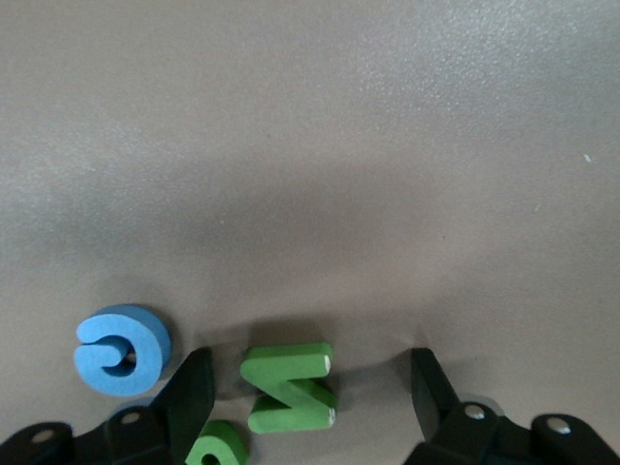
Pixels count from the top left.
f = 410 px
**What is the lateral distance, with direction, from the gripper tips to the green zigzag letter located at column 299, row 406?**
Left 0.3 cm

